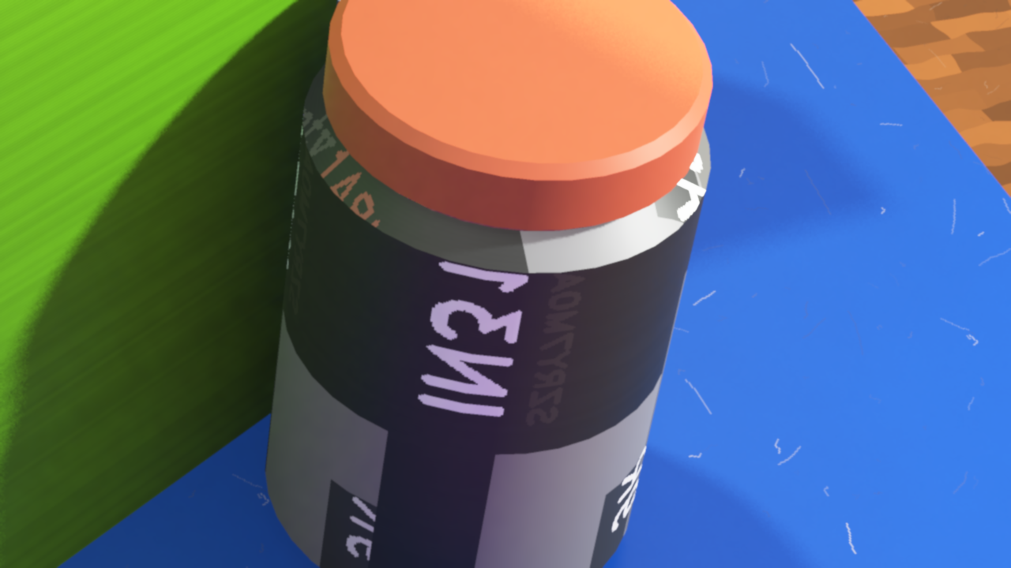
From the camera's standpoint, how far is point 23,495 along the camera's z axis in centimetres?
52.8

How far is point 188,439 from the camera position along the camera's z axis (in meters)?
0.567

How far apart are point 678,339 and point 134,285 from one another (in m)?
0.145

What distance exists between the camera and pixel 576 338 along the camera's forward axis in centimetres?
50.3

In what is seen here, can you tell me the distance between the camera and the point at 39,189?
0.481 meters

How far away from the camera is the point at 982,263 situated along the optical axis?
65.3 cm

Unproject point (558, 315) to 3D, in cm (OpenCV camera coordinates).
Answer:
(0.9, 0.5, 49.8)

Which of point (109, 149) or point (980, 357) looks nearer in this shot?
point (109, 149)

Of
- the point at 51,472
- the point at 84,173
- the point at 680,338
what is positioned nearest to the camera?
the point at 84,173

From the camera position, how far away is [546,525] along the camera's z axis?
53.6 centimetres

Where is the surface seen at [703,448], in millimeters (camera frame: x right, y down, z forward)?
(41, 34, 598)

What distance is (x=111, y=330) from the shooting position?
523mm

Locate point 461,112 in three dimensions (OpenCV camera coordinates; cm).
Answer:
(-0.7, -2.9, 48.7)

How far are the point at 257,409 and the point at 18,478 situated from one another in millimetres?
72

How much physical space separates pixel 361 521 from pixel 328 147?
0.249ft

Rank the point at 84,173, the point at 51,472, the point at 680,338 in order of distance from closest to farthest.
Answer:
1. the point at 84,173
2. the point at 51,472
3. the point at 680,338

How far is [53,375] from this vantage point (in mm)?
515

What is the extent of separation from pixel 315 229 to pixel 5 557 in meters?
0.087

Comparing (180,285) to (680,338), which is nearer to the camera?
(180,285)

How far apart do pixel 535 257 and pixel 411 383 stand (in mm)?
37

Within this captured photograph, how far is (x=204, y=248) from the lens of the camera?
21.01 inches

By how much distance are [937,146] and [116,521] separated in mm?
227
